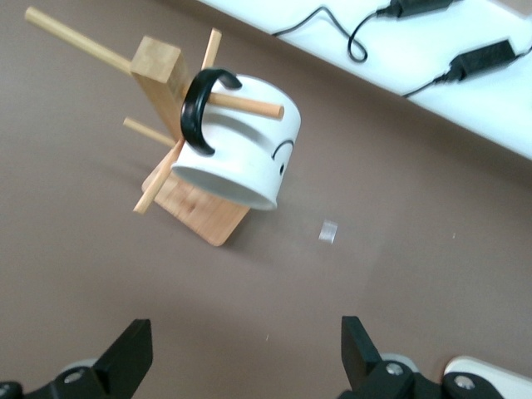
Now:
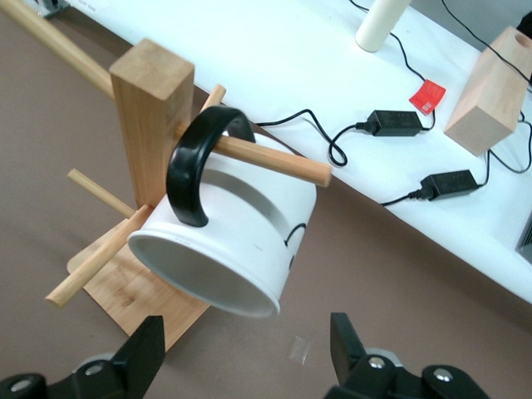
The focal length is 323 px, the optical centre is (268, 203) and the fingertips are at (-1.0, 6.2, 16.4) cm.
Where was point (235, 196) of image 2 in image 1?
[231, 130]
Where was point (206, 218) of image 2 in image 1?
[213, 149]
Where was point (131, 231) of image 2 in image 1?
[173, 160]
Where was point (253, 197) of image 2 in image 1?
[243, 129]
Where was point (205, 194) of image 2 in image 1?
[210, 133]
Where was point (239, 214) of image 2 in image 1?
[235, 143]
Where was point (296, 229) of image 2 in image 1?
[281, 145]
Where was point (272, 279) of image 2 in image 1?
[266, 183]
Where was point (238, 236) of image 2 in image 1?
[236, 158]
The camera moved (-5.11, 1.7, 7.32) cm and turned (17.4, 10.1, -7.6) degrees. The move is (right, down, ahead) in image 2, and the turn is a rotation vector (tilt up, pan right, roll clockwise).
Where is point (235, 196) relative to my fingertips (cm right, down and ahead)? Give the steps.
In image 1: (231, 130)
Lens distortion: small
With the camera's turn undone = (231, 130) rotated by (-17.4, -10.1, 7.6) degrees = (177, 220)
Shift in x = 177 - 235 = -58 px
Pixels from centre = 177 - 268 = -91 px
Depth = (focal length * move right - pixels from centre * move ahead) / shift = (323 * (-5.11) - (-91) * 7.32) / (-58) = (-1650.53 - (-666.12)) / (-58) = -984.41 / (-58) = 17.0 cm
Right of the camera = (x - centre x) * depth / focal length = (235 - 268) * 17.0 / 323 = -1.7 cm
Down from the camera = (y - centre y) * depth / focal length = (196 - 203) * 17.0 / 323 = -0.4 cm
From the fingertips = (right, down, depth) - fingertips = (-1.7, -0.4, 17.0) - (-1.0, 6.2, 16.4) = (-0.7, -6.6, 0.6) cm
Would the fingertips close on that exact spot? no
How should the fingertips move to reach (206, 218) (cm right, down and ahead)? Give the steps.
In image 1: (213, 149)
Lens distortion: small
With the camera's turn undone = (213, 149) rotated by (-17.4, -10.1, 7.6) degrees = (154, 237)
Shift in x = 154 - 206 = -52 px
Pixels from centre = 154 - 268 = -114 px
Depth = (focal length * move right - pixels from centre * move ahead) / shift = (323 * (-5.11) - (-114) * 7.32) / (-52) = (-1650.53 - (-834.48)) / (-52) = -816.05 / (-52) = 15.7 cm
Right of the camera = (x - centre x) * depth / focal length = (206 - 268) * 15.7 / 323 = -3.0 cm
Down from the camera = (y - centre y) * depth / focal length = (218 - 203) * 15.7 / 323 = 0.7 cm
From the fingertips = (right, down, depth) - fingertips = (-3.0, 0.7, 15.7) - (-1.0, 6.2, 16.4) = (-2.0, -5.5, -0.7) cm
Would the fingertips close on that exact spot? no
